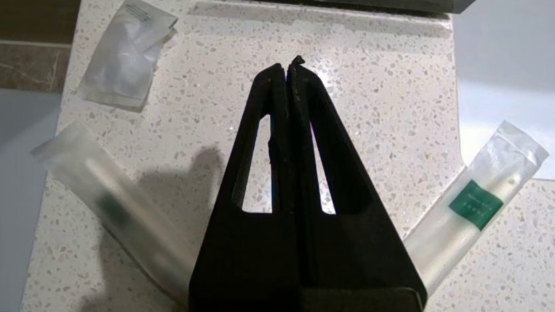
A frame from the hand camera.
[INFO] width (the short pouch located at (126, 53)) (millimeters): 48
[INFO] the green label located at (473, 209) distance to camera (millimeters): 310
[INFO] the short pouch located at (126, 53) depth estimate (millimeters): 321
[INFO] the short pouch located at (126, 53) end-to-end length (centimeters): 8.2
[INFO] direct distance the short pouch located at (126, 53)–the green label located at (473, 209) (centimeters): 27.7
